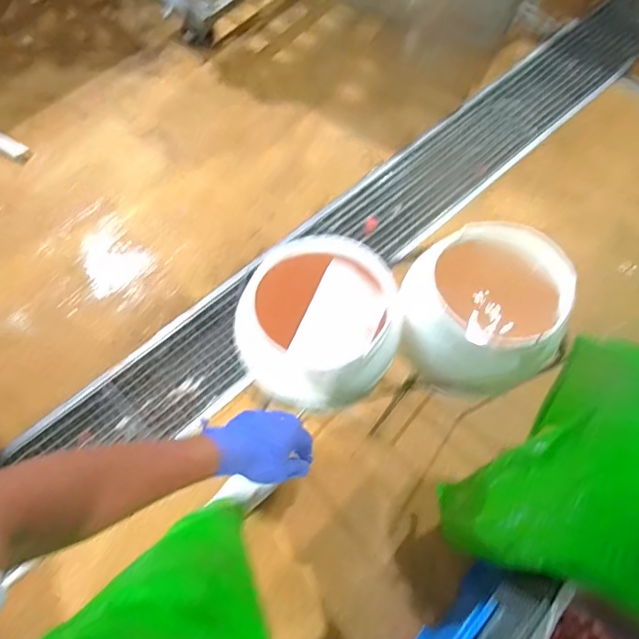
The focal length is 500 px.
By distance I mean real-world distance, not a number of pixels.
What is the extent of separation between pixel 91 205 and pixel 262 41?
0.80m

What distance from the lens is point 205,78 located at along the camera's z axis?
158.9 centimetres

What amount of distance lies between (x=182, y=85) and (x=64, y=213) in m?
0.55

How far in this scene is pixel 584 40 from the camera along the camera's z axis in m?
1.56

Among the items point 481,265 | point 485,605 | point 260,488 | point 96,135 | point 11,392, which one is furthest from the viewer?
point 96,135

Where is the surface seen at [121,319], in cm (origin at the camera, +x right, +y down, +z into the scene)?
(-54.0, 0.1, 134.8)

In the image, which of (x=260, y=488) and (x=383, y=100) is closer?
(x=260, y=488)

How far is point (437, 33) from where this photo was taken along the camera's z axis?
157.5 centimetres

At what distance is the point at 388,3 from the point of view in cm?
145.0

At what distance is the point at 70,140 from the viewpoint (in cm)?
152.2

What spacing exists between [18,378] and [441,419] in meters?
1.09

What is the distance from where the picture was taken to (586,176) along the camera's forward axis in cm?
140.1

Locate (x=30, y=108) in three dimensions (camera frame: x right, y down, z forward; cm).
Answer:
(-94.8, -69.1, 162.4)

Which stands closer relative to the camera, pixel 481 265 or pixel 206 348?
pixel 481 265

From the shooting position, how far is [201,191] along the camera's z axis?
1472mm

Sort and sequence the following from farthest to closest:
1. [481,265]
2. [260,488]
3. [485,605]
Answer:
[260,488] > [485,605] > [481,265]

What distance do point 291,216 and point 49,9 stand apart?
115.1 cm

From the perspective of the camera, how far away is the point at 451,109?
1.54 m

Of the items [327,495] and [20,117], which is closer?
[327,495]

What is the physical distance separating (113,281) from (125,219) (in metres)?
0.19

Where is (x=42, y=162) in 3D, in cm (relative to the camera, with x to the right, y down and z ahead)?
(-82.9, -47.0, 148.3)

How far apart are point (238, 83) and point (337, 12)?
1.474 ft

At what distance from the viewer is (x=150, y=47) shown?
5.304 ft
